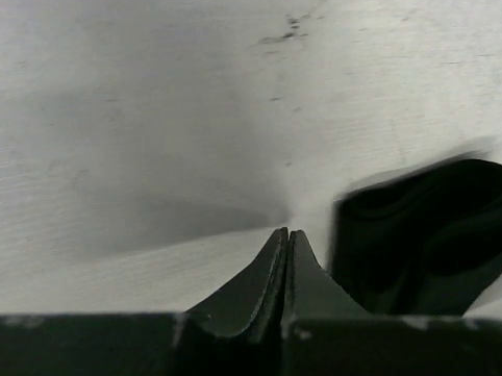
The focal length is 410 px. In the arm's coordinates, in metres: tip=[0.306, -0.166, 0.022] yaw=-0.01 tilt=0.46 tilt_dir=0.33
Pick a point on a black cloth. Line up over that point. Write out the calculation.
Black cloth: at (423, 240)
Where the gripper would land: (281, 218)
Error right in the picture ≈ 0.051 m
Error up in the picture ≈ -0.010 m
Picture right, in the arm's axes = (cos(yaw), sin(yaw)) = (cos(-0.01), sin(-0.01)) = (1.000, -0.010)
Picture up, in the arm's axes = (-sin(yaw), cos(yaw)) = (0.010, 1.000)
Move = error right × picture right + error up × picture up = 0.051 × (1.000, -0.010) + (-0.010) × (0.010, 1.000) = (0.051, -0.011) m
Target = tip + move = (0.306, -0.166) + (0.051, -0.011) = (0.357, -0.177) m
Length of the move = √(0.051² + (-0.011)²) = 0.052 m
Already lined up (within 0.02 m)? 0.052 ≥ 0.02, so no
